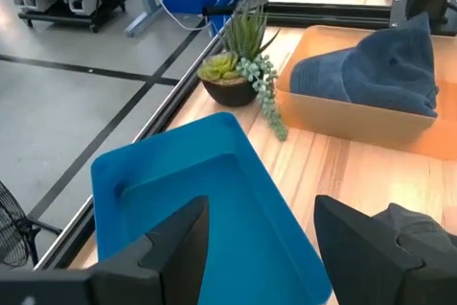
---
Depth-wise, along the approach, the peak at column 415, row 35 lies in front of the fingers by 348 mm.
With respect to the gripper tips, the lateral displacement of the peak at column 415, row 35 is 230 mm right.
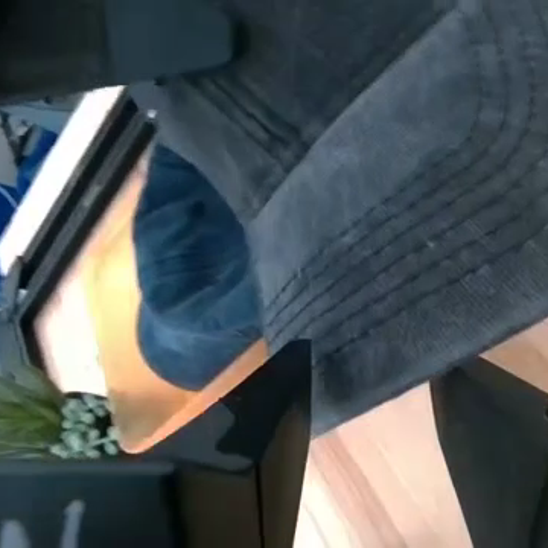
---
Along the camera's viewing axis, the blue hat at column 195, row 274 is 316 mm out.
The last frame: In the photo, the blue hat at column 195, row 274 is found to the left of the gripper.
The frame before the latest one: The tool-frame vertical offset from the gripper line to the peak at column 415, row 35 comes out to 69 mm up.
